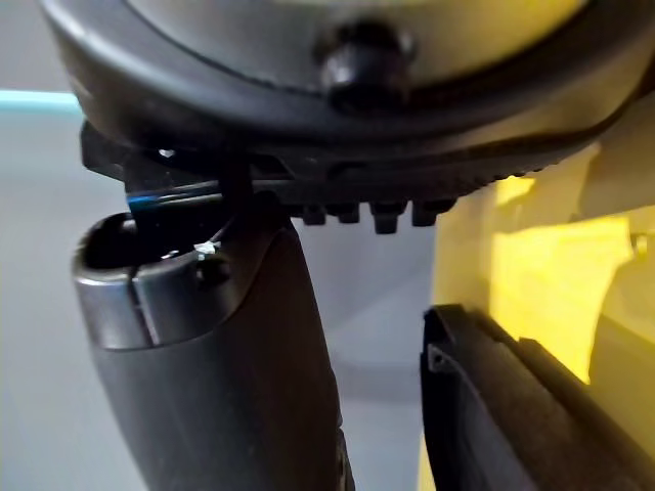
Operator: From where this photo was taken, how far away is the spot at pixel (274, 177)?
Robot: about 71 mm
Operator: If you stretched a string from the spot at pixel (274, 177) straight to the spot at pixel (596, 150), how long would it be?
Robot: about 140 mm
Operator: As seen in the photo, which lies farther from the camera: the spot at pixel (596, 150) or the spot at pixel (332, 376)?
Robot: the spot at pixel (596, 150)
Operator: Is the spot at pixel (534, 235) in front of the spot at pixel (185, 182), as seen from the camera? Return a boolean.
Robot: false
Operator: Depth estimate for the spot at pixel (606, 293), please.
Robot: about 119 mm
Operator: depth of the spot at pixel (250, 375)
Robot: about 60 mm
